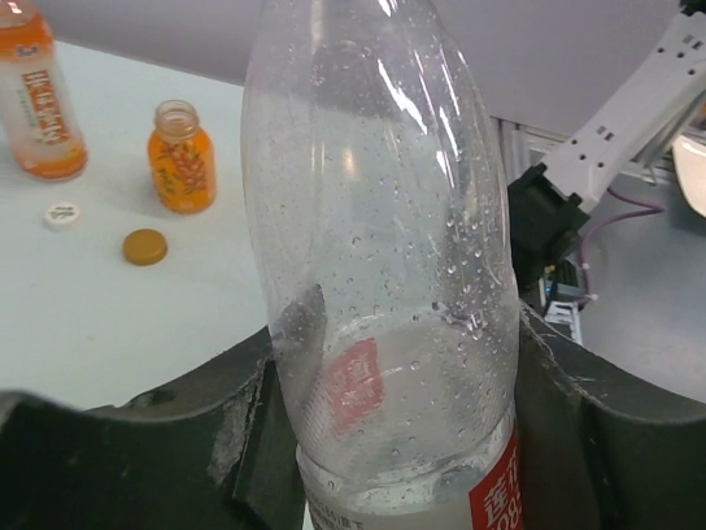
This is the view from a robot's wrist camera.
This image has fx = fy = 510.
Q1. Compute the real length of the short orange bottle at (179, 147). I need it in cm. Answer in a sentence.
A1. Judging from the image, the short orange bottle at (179, 147) is about 12.1 cm long.

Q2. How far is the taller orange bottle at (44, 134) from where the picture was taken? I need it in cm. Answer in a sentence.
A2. From where the picture was taken, the taller orange bottle at (44, 134) is about 49.1 cm away.

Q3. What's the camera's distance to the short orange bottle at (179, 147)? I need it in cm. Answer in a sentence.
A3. From the look of it, the short orange bottle at (179, 147) is 49.3 cm from the camera.

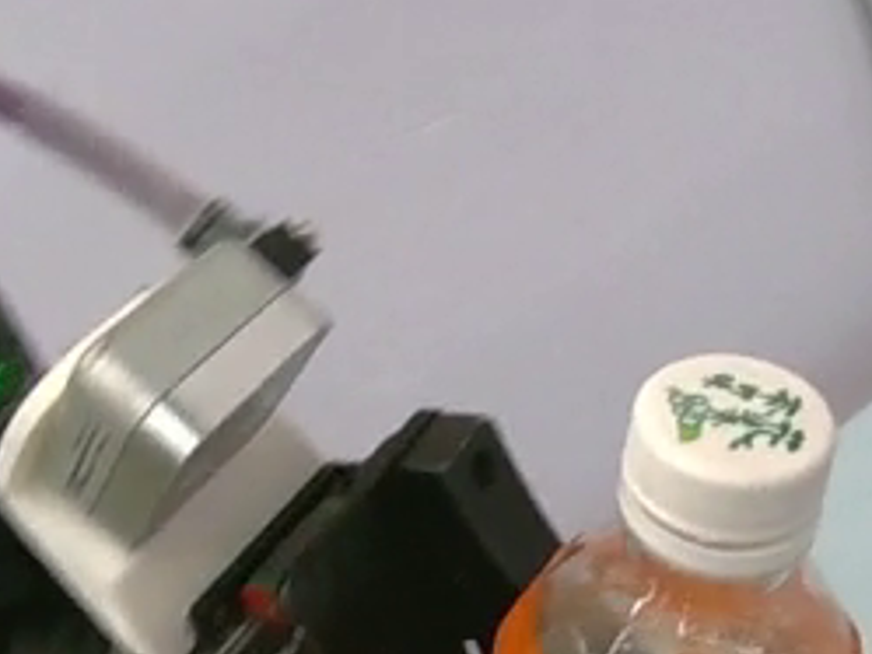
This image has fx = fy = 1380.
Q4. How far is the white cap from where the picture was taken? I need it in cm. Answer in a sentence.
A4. From where the picture was taken, the white cap is about 19.9 cm away.

